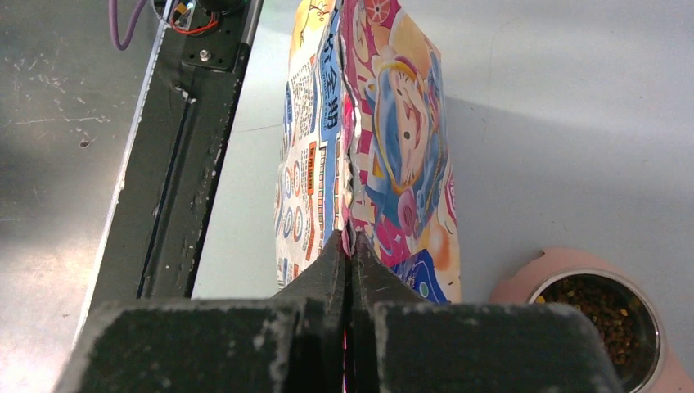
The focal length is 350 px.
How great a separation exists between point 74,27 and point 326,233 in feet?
1.78

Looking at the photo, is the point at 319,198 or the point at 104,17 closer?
the point at 319,198

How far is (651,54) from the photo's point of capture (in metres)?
0.41

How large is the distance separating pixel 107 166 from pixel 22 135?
0.446 ft

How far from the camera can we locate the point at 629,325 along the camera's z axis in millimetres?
350

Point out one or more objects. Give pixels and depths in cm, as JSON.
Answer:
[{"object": "pink bowl", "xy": [524, 282], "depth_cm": 36.4}, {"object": "bag", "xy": [368, 147], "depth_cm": 18.3}]

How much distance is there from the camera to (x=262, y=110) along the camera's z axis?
44.9cm

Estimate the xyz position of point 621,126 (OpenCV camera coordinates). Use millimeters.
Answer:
(317, -82, 407)

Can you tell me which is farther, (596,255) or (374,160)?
(596,255)

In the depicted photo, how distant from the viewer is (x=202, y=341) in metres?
0.03

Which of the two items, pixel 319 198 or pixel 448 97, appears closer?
pixel 319 198

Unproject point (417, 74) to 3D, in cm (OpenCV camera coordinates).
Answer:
(4.8, -8.7, 25.0)

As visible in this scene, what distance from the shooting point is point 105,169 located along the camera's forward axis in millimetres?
455

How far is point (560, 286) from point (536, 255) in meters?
0.04

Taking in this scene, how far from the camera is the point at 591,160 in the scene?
0.41 metres

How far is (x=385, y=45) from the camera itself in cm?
22.0

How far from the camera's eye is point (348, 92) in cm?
17.8

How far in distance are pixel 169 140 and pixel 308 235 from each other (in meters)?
0.33
